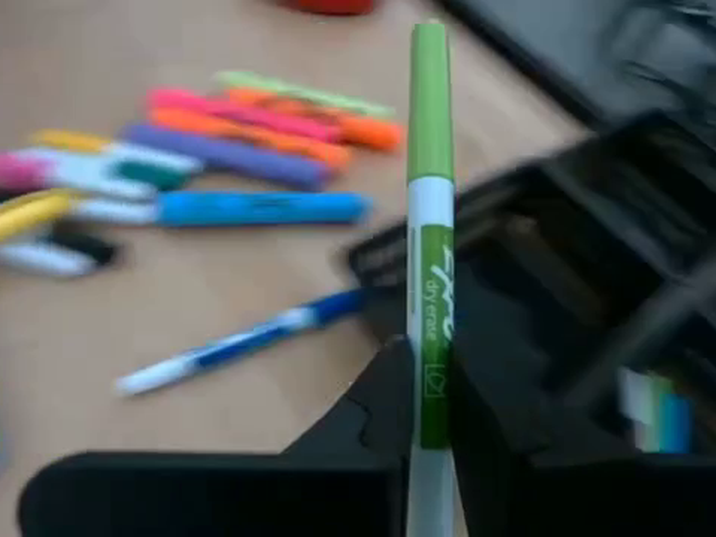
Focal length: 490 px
Operator: Say the depth of the green-capped white marker at pixel 428,178. I need it in centimetres.
Robot: 10.4 cm
Operator: checking depth order, point 391,293 or point 433,205 nearer the camera?
Robot: Point 433,205
Operator: Depth to point 263,140, please. I need it in centimetres.
Robot: 31.1 cm
Operator: What is the true 3D distance from the green-capped white marker at pixel 428,178 to point 533,187 (centimetres)?
Robot: 21.0 cm
Operator: What's the distance to point 58,231 from the camera position (centimetres)?
Robot: 25.3 cm
Operator: What's the camera's distance to point 148,381 (centimetres)?
Robot: 22.0 cm
Operator: Which of these is closer to the viewer: point 379,252 or point 533,187?
Robot: Point 379,252
Operator: Point 379,252 to point 433,205, how far (centimetres)?
Robot: 13.5 cm
